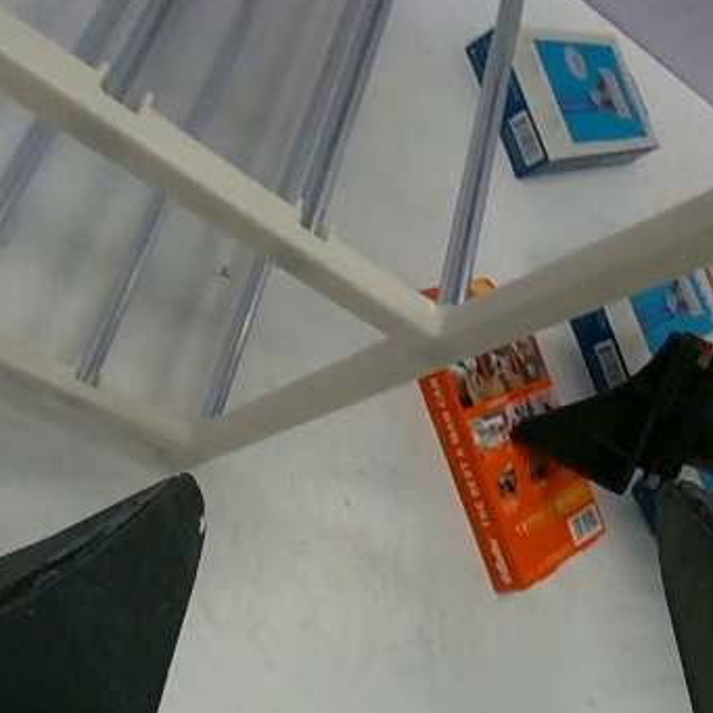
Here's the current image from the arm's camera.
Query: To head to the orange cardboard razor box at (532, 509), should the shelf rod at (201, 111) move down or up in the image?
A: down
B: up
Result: A: down
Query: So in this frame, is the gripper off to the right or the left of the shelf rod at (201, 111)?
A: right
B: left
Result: A: right
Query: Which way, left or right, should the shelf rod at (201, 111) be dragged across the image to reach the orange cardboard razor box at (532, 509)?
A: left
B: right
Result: B: right
